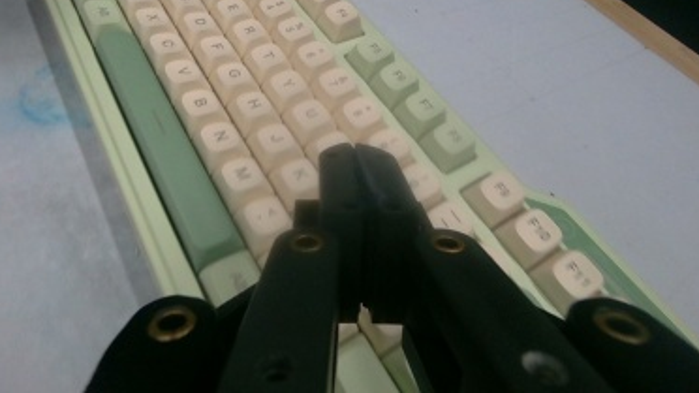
Find the depth of the keyboard near 239,72. Tell me briefly. -> Maybe 6.9 inches.
How far back from the lens is the space bar near 203,224? Tell me briefly. -> Somewhere near 5.3 inches.
I'm curious how wide the space bar near 203,224 is. Tell me briefly. -> The space bar near 203,224: about 0.7 inches.
What's the length of the vector from the space bar near 203,224 to the keyboard near 239,72? Tell me briefly. -> Straight line: 2.9 inches.
